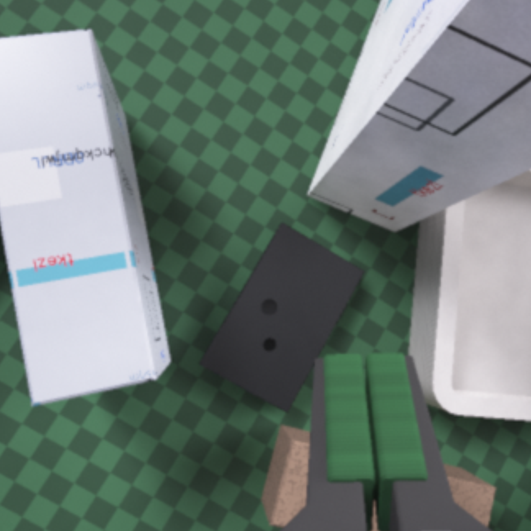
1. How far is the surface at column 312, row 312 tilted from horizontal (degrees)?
0
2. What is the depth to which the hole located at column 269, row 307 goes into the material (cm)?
0.3
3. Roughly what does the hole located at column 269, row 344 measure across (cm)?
0.5
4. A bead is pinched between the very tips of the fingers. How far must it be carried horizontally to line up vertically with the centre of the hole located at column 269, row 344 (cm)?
1.7
